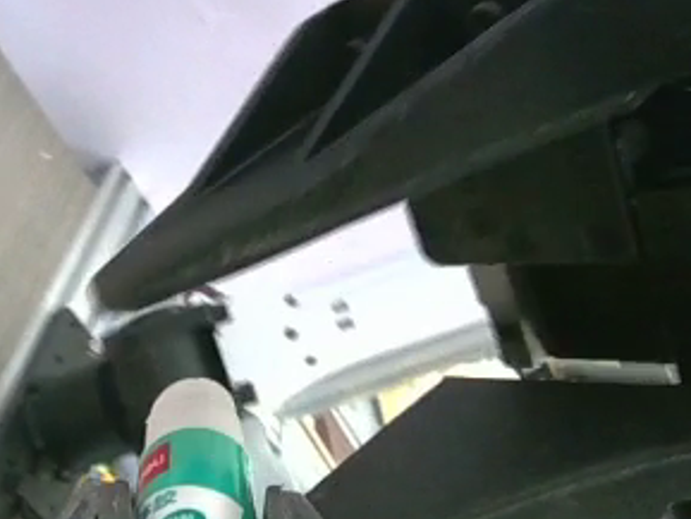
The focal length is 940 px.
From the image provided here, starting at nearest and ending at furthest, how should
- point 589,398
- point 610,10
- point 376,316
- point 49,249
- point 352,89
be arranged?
point 610,10 < point 352,89 < point 589,398 < point 376,316 < point 49,249

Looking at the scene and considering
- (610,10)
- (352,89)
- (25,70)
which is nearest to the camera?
(610,10)

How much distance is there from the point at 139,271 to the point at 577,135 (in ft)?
0.261

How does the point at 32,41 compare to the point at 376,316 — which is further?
the point at 32,41

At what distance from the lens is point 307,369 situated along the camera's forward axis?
1.681 feet

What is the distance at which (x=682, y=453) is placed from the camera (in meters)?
0.160

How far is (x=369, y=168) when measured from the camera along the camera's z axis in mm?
142

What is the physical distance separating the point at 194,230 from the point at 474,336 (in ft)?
1.257

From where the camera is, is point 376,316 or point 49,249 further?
point 49,249

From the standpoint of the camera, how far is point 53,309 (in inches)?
25.26

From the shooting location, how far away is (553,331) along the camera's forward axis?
0.677 ft

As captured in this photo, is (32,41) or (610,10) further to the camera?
(32,41)

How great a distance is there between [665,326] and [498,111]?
0.213 feet

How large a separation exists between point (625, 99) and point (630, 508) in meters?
0.069

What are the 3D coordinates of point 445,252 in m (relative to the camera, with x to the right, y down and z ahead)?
(0.020, -0.001, 0.199)

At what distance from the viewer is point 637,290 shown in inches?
7.28

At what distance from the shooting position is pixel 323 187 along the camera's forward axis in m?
0.142

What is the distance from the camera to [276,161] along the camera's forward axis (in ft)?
0.515

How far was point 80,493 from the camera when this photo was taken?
1.856 feet

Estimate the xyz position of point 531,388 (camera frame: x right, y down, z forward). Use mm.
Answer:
(37, 26, 193)

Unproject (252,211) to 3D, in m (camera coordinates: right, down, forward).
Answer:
(-0.014, -0.007, 0.143)

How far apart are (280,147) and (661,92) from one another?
0.065m

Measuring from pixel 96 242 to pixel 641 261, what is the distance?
60.8cm
